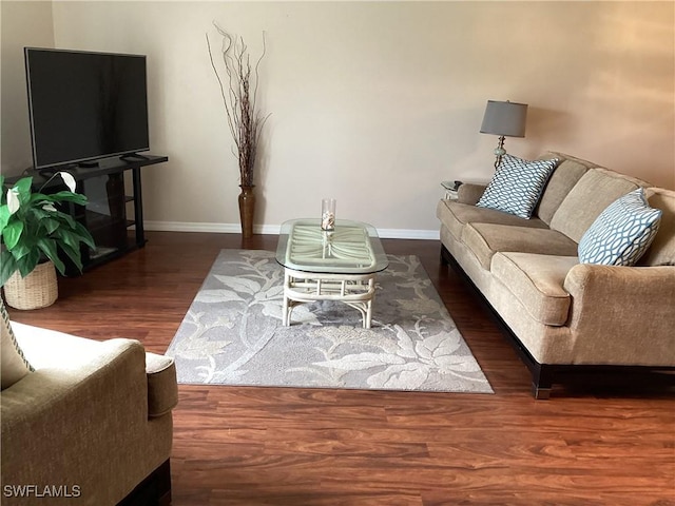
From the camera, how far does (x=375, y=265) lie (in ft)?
10.7

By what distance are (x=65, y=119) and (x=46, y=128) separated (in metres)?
0.17

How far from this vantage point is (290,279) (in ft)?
11.1

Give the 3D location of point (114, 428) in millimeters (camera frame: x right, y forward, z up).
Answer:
(-597, 1617, -470)

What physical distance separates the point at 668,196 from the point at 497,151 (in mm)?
2021

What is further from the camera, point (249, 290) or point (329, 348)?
point (249, 290)

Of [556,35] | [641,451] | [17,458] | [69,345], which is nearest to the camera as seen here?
[17,458]

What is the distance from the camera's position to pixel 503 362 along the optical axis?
3111 mm

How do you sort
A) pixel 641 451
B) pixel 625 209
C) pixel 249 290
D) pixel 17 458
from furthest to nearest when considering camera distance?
pixel 249 290, pixel 625 209, pixel 641 451, pixel 17 458

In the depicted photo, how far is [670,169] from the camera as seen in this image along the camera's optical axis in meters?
5.25

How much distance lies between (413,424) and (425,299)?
4.87 ft

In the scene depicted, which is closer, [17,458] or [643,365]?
[17,458]

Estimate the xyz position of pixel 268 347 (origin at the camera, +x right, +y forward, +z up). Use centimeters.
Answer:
(-36, 312, -49)

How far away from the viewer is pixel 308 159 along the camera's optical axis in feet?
17.0

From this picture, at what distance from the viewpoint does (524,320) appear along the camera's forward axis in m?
2.79

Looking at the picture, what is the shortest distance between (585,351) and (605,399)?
0.31 meters

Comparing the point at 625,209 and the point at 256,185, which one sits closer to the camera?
the point at 625,209

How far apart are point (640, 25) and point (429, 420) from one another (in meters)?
4.03

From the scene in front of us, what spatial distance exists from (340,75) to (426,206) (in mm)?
1342

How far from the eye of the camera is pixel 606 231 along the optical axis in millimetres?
2869

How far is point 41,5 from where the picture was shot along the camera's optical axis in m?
4.64

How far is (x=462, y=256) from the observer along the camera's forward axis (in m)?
3.96

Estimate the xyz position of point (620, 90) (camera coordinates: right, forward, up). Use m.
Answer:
(2.37, 5.05, 1.36)
